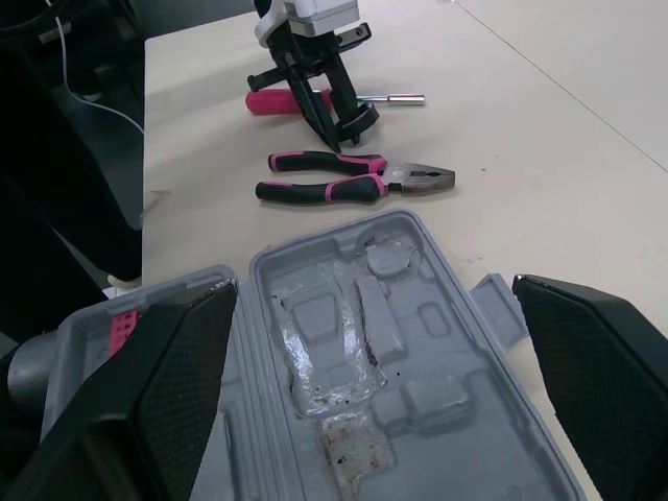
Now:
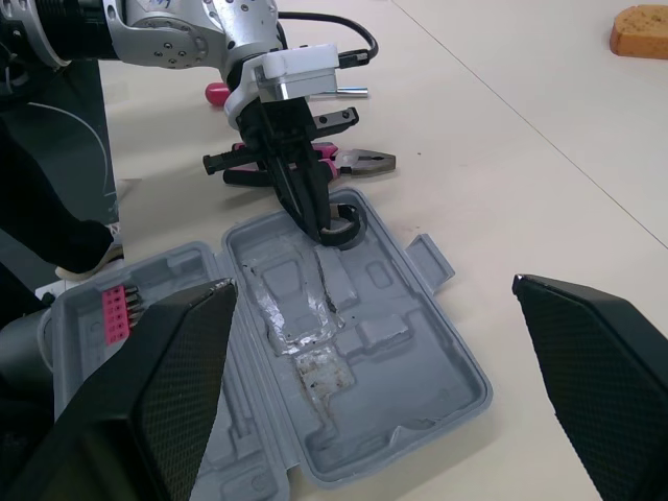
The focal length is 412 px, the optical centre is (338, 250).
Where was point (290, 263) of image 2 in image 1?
[327, 297]
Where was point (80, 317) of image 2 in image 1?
[89, 343]
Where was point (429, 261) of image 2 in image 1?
[500, 309]
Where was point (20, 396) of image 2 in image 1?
[26, 421]
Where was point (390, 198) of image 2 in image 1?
[448, 223]
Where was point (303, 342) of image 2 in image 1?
[333, 400]
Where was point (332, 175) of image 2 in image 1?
[379, 193]
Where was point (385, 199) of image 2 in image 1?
[442, 224]
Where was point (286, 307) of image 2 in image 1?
[317, 352]
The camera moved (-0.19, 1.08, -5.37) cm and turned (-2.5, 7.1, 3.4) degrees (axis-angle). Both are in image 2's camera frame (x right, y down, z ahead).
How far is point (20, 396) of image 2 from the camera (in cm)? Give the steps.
Match in image 1: (26, 421)
Lens distortion: small
Without the rotation = (26, 421) rotated by (2.5, -7.1, -3.4) degrees = (-44, 439)
Parallax in x = -44 − 20 = -64 px
Pixels from centre = -44 − 338 = -382 px
Depth = (focal length × move right − pixels from centre × move ahead) / parallax = (412 × (-0.19) − (-382) × (-5.37)) / (-64) = (-78.28 − 2051.34) / (-64) = -2129.62 / (-64) = 33.3 cm
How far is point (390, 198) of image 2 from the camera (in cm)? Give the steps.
Match in image 1: (448, 223)
Lens distortion: small
Without the rotation = (448, 223) rotated by (2.5, -7.1, -3.4) degrees = (393, 201)
Parallax in x = 393 − 390 = 3 px, too small to triangulate
Depth ≈ 35.3 cm
